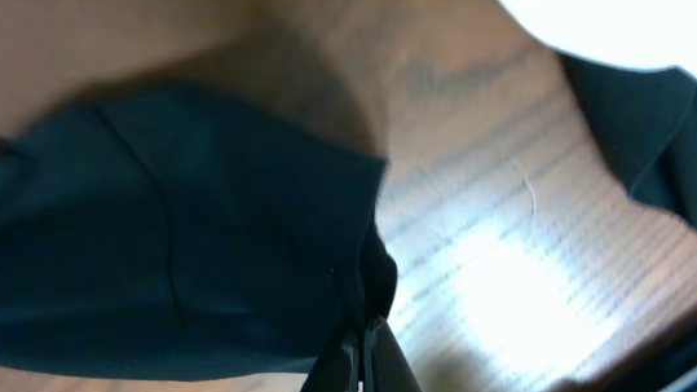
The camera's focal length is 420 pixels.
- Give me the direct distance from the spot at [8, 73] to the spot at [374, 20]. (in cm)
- 16.9 cm.
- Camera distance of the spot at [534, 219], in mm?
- 203 mm.
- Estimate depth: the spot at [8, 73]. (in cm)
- 19.5 cm.
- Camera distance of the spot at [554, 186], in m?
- 0.198 m.
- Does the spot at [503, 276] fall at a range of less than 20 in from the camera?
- Yes.
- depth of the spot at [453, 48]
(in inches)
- 7.2 in.
